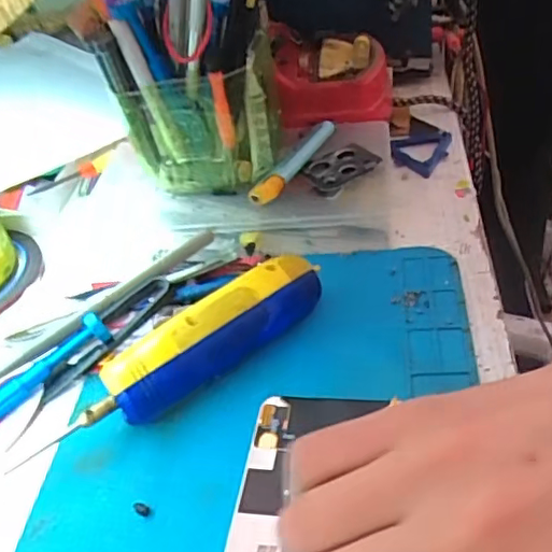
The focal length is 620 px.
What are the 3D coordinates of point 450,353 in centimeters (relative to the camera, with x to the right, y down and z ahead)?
(8.6, 3.8, 30.2)

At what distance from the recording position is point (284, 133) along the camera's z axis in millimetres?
441

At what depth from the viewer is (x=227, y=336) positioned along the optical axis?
300 millimetres

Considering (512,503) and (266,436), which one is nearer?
(512,503)

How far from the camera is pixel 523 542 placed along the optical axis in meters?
0.157

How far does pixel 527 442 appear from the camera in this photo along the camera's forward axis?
179 millimetres

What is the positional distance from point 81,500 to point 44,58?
1.350ft

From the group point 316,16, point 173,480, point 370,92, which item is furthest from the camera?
point 316,16

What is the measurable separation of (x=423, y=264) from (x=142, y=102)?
0.184 meters

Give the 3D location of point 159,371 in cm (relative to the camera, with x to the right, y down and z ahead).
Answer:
(-5.2, 4.3, 28.7)

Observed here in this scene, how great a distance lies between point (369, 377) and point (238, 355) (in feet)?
0.212

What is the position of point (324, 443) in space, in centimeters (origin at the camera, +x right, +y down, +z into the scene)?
(1.6, 5.5, 20.6)

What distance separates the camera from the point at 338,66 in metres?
0.439

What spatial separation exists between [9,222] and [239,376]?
22.2 cm

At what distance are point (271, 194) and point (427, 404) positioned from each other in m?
0.195

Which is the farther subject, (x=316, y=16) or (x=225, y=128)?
(x=316, y=16)

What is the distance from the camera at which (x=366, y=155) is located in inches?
15.17

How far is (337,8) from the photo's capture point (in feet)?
1.652

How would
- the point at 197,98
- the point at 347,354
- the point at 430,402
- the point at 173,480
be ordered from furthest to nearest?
1. the point at 197,98
2. the point at 347,354
3. the point at 173,480
4. the point at 430,402

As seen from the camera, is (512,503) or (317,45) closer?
(512,503)

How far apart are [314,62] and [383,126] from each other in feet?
0.246

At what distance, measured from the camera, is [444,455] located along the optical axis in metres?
0.179

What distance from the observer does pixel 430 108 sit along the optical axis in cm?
48.2
